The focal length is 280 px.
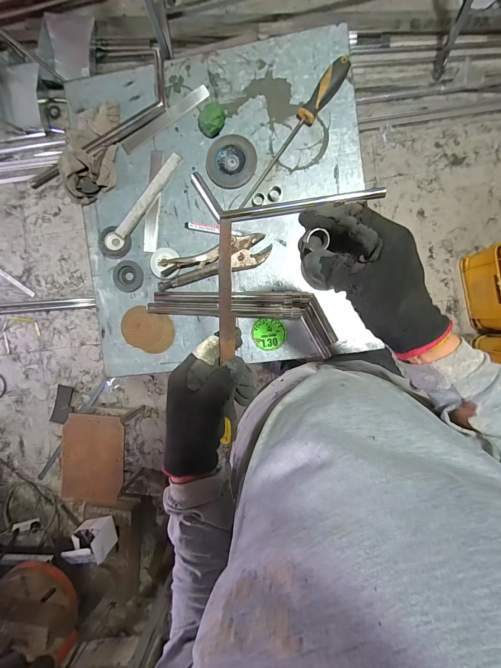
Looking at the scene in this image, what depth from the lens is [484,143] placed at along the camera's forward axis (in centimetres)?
132.8

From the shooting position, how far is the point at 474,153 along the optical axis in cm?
133.5

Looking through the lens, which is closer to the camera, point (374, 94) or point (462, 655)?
point (462, 655)

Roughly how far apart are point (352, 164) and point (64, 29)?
2056mm

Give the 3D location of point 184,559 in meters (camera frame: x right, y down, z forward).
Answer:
(-0.078, 0.266, 0.335)

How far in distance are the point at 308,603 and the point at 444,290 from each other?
153.8 centimetres

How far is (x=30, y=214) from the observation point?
154.9cm

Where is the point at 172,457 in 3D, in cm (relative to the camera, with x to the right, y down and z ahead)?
(-9.1, 14.3, 32.9)

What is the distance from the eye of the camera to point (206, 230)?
551 millimetres

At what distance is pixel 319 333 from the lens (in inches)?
20.74

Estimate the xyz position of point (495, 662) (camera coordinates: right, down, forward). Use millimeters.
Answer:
(102, 137, 119)

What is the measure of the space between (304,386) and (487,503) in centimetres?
22.9

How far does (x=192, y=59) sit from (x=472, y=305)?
143.4 cm

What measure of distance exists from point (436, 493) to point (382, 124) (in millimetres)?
1678

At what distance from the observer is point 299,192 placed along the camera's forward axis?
0.535 metres

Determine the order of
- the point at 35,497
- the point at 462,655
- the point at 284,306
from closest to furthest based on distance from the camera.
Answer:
the point at 462,655 < the point at 284,306 < the point at 35,497

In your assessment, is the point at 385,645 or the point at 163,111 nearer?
the point at 385,645

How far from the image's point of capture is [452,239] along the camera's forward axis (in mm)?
1352

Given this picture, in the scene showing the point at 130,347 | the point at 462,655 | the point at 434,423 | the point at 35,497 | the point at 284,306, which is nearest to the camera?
the point at 462,655

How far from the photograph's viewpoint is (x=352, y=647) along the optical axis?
144 millimetres

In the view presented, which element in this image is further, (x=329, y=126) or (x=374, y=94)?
(x=374, y=94)

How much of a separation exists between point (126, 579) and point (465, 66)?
3055 mm

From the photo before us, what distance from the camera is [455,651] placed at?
125 mm
